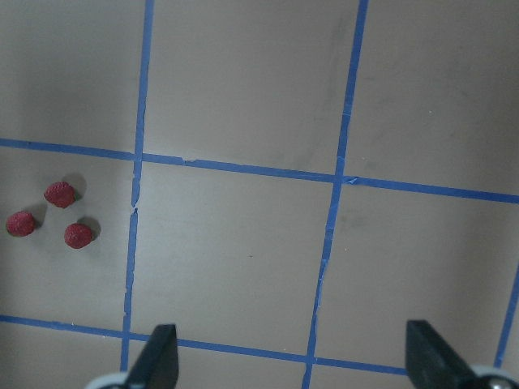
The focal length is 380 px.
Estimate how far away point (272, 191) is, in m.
0.458
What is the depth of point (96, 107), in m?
0.456
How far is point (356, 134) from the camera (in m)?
0.443
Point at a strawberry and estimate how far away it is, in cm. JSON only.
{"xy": [20, 224], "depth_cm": 45.3}
